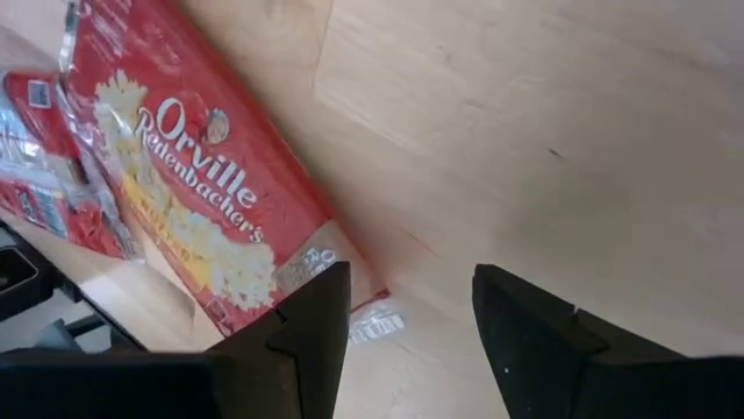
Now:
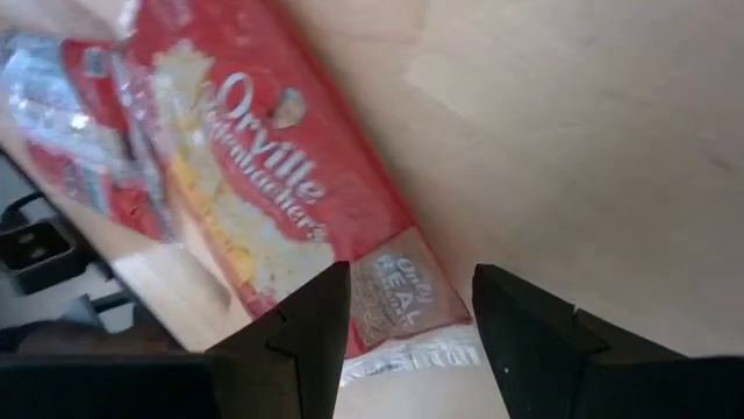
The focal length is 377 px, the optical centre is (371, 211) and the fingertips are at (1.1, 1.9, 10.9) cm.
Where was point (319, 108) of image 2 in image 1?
[242, 125]
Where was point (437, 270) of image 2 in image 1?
[356, 255]
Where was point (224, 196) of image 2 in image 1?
[175, 209]
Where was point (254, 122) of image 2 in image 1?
[190, 141]
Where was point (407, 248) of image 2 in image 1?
[328, 240]
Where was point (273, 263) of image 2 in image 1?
[225, 267]
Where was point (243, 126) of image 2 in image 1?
[181, 145]
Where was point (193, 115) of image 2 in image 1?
[136, 139]
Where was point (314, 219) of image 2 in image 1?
[252, 222]
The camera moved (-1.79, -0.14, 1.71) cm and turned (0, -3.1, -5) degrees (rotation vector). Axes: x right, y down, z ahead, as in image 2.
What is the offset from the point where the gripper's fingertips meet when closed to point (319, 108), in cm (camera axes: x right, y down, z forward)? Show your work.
Same point in image 1: (242, 125)
Lens distortion: small
Without the rotation = (242, 125) rotated by (0, 3.1, 5) degrees = (272, 117)
Parallax in x = 272 − 319 = -47 px
Pixels from centre = 272 − 371 = -99 px
Depth = (focal length × move right − pixels from centre × move ahead) ÷ parallax = (377 × (-1.79) − (-99) × 1.71) ÷ (-47) = (-674.83 − (-169.29)) ÷ (-47) = -505.54 ÷ (-47) = 10.8 cm
Right of the camera = (x − centre x) × depth ÷ focal length = (319 − 371) × 10.8 ÷ 377 = -1.5 cm
Down from the camera = (y − centre y) × depth ÷ focal length = (108 − 211) × 10.8 ÷ 377 = -3.0 cm
Offset = (right, down, depth) − fingertips = (-1.5, -3.0, 10.8) − (1.1, 1.9, 10.9) = (-2.6, -4.9, -0.1) cm
Between the fingers? no
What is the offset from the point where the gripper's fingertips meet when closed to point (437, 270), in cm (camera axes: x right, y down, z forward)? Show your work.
Same point in image 1: (356, 255)
Lens distortion: small
Without the rotation = (356, 255) rotated by (0, 3.1, 5) degrees = (373, 254)
Parallax in x = 373 − 437 = -64 px
Pixels from centre = 373 − 371 = 2 px
Depth = (focal length × move right − pixels from centre × move ahead) ÷ parallax = (377 × (-1.79) − 2 × 1.71) ÷ (-64) = (-674.83 − 3.42) ÷ (-64) = -678.25 ÷ (-64) = 10.6 cm
Right of the camera = (x − centre x) × depth ÷ focal length = (437 − 371) × 10.6 ÷ 377 = 1.9 cm
Down from the camera = (y − centre y) × depth ÷ focal length = (270 − 211) × 10.6 ÷ 377 = 1.7 cm
Offset = (right, down, depth) − fingertips = (1.9, 1.7, 10.6) − (1.1, 1.9, 10.9) = (0.8, -0.2, -0.3) cm
Between the fingers? yes
